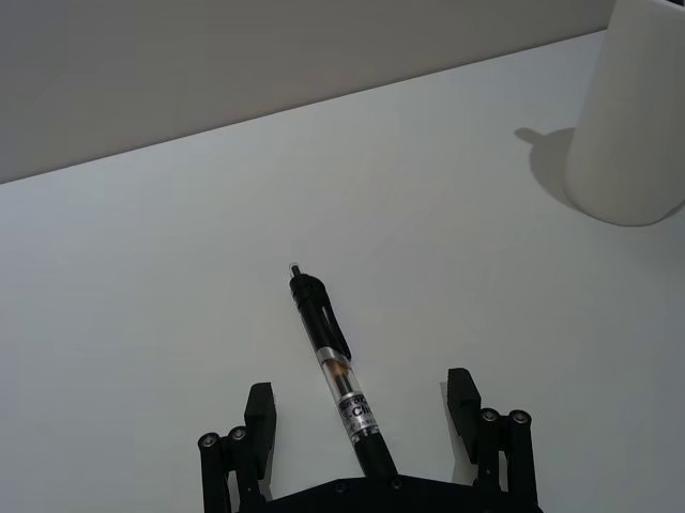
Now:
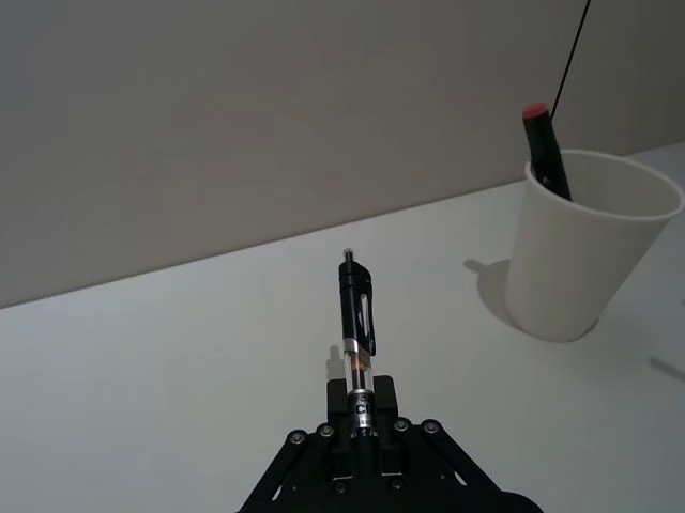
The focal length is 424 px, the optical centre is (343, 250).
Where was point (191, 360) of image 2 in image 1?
[183, 245]
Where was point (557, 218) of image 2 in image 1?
[664, 45]
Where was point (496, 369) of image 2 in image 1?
[547, 258]
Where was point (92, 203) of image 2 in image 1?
[55, 60]
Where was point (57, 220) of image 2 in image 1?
[17, 83]
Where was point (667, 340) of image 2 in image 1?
out of view
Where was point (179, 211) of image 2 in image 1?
[164, 71]
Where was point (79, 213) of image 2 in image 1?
[42, 73]
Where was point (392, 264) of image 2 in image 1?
[425, 135]
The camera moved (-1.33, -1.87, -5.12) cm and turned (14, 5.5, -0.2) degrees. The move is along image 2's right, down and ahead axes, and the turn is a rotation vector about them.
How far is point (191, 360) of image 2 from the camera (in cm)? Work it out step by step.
In image 1: (183, 245)
Lens distortion: small
Without the rotation = (183, 245) rotated by (-14, -5.5, 0.2) degrees = (129, 352)
Disparity in x = 129 − 191 = -62 px
Pixels from centre = 129 − 343 = -214 px
Depth = (focal length × move right − pixels from centre × move ahead) / disparity = (424 × (-1.33) − (-214) × (-5.12)) / (-62) = (-563.92 − 1095.68) / (-62) = -1659.6 / (-62) = 26.8 cm
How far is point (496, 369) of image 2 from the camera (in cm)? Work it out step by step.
In image 1: (547, 258)
Lens distortion: small
Without the rotation = (547, 258) rotated by (-14, -5.5, 0.2) degrees = (505, 362)
Disparity in x = 505 − 496 = 9 px, too small to triangulate
Depth ≈ 27.9 cm
